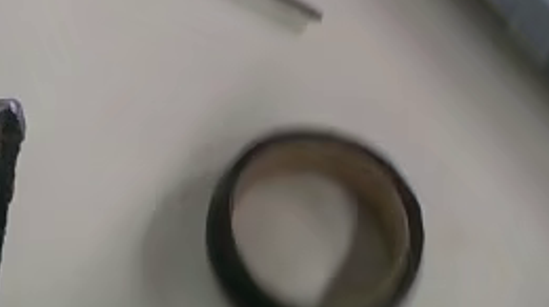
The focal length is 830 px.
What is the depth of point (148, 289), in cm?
14.4
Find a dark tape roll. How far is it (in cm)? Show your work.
Location: (360, 303)
Opposite edges: (207, 238), (421, 238)
Apparent size = 421 - 207 = 214 px
Real size ~ 3.8 cm
Depth = focal length * real size / apparent size = 830 * 3.8 / 214 = 14.7 cm
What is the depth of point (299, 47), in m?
0.18
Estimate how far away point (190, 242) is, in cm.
15.0
